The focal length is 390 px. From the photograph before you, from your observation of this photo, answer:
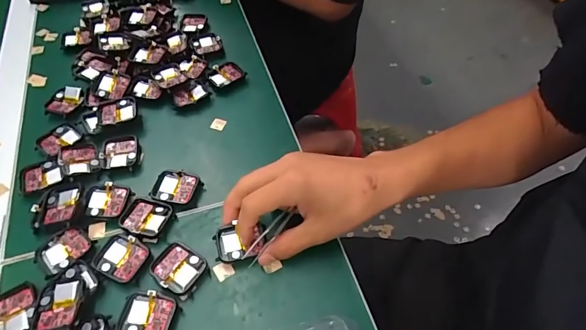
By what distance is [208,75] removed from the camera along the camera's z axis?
1.588 feet

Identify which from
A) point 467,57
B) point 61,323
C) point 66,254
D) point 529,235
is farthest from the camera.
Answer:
point 467,57

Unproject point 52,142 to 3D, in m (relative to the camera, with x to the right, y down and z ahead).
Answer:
(-0.262, -0.025, 0.421)

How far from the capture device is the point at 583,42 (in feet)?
1.169

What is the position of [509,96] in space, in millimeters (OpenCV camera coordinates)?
(932, -294, 1662)

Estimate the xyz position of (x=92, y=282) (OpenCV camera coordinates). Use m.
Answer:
(-0.171, 0.100, 0.328)

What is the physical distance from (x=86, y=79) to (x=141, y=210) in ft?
0.680

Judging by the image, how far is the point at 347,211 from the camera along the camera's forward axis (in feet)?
1.042

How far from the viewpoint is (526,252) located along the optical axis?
1.222 feet

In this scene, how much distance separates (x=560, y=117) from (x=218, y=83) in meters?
0.370

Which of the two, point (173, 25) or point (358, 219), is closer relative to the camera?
point (358, 219)

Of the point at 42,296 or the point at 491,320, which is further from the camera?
the point at 491,320

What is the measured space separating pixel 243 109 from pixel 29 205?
0.240m

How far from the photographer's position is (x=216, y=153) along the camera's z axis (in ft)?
1.388

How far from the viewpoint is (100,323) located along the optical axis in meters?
0.307

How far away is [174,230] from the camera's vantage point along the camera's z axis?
14.34 inches

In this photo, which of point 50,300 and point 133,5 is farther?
point 133,5

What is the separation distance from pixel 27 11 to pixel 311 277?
571 mm

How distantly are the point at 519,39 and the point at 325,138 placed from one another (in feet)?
4.076

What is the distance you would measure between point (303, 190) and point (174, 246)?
0.132 meters

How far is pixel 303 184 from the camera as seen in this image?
12.27 inches

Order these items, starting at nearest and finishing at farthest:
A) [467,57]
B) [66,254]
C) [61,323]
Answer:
[61,323] < [66,254] < [467,57]

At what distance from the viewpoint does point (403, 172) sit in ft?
1.124
